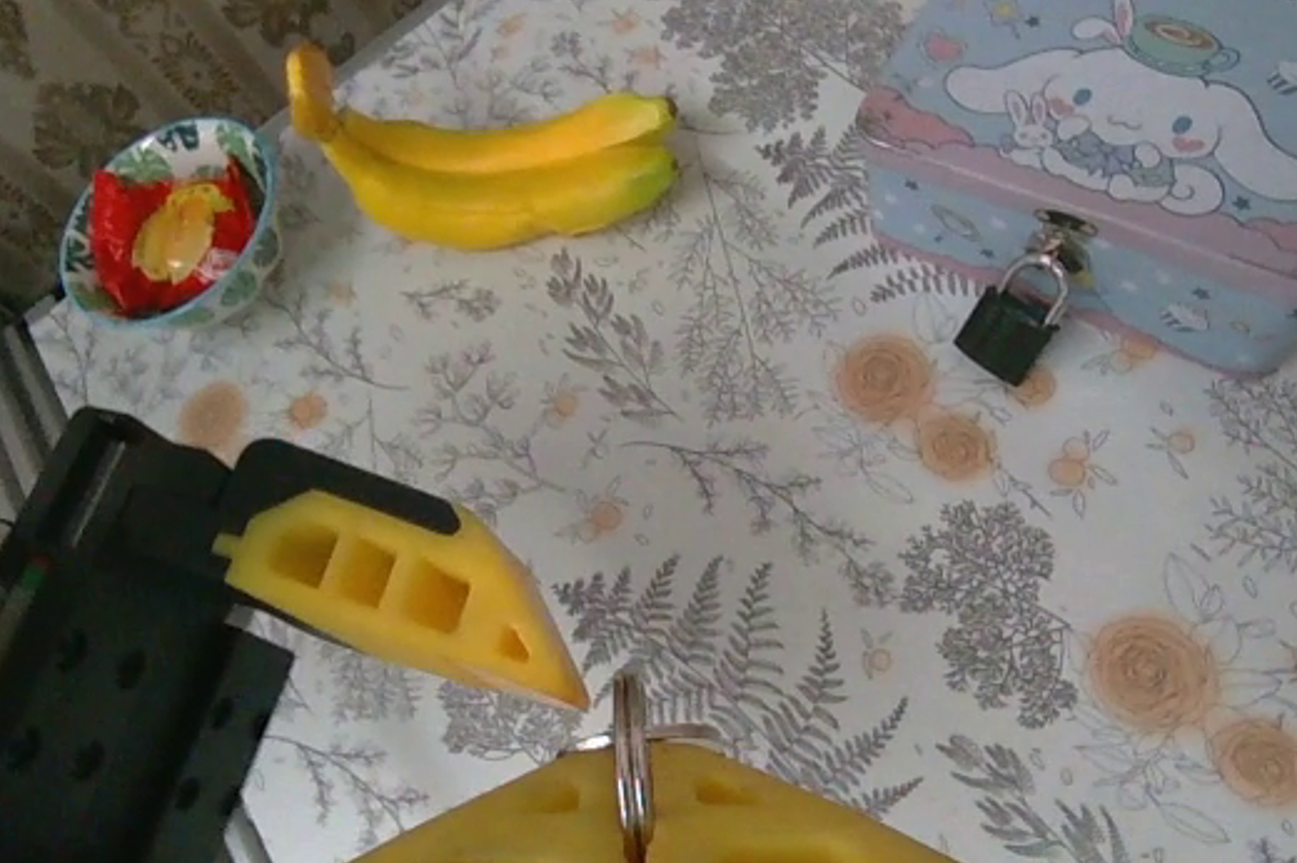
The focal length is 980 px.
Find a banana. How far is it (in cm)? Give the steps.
Pixel: (572, 198)
Opposite edges: (354, 190), (658, 200)
Span in pixels = sqrt((658 - 354)**2 + (200 - 190)**2) = 304 px
Physical span ~ 14.6 cm
Distance = focal length * physical span / span in pixels = 980 * 14.6 / 304 = 47.1 cm
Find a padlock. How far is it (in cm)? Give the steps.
Pixel: (1008, 327)
Opposite edges: (983, 368), (1055, 258)
Span in pixels = sqrt((1055 - 983)**2 + (368 - 258)**2) = 131 px
Physical span ~ 5.0 cm
Distance = focal length * physical span / span in pixels = 980 * 5.0 / 131 = 37.4 cm
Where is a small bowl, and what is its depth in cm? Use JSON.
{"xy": [190, 148], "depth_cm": 51.4}
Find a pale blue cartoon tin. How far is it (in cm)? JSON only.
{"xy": [1188, 93], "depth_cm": 34.0}
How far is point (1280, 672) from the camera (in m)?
0.328
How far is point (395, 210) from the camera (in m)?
0.469
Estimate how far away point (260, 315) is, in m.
0.515
